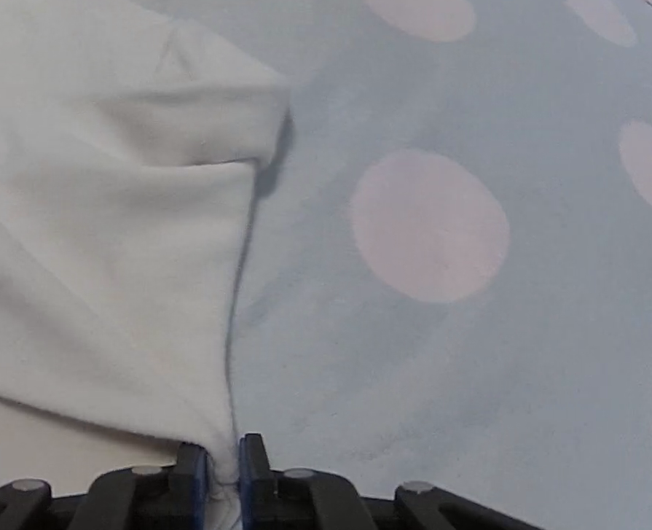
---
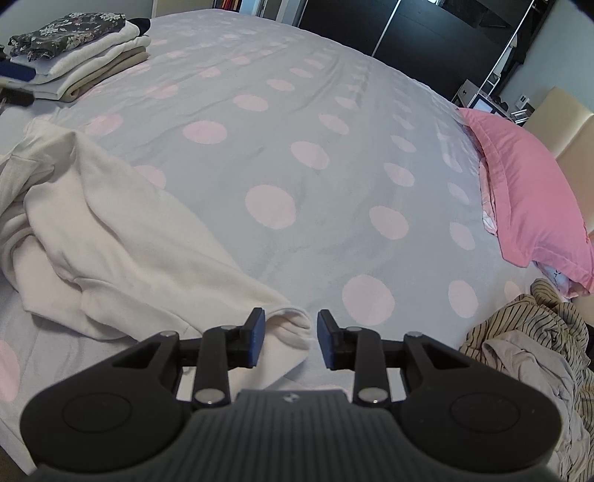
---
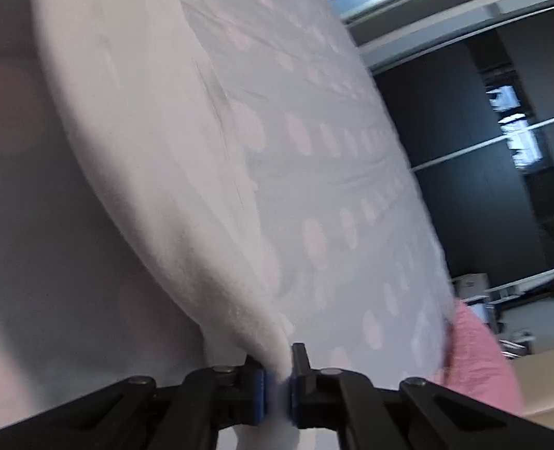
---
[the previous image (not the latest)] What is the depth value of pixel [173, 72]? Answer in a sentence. The depth is 20.4 inches.
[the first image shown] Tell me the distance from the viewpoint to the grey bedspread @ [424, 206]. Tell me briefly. Approximately 8.9 inches.
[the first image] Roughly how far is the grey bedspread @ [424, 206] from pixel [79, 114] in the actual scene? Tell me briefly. Around 5.5 inches, point to point.
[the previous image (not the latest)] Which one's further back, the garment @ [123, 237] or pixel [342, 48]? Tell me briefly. Pixel [342, 48], I'd say.
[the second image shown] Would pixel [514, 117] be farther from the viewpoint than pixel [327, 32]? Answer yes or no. No
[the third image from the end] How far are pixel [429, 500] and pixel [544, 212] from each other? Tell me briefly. Estimated: 7.5 inches.
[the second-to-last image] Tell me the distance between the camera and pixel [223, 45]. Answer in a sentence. It's roughly 27.4 inches from the lens.
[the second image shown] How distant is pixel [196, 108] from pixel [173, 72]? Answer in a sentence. I'd say 7.7 inches.
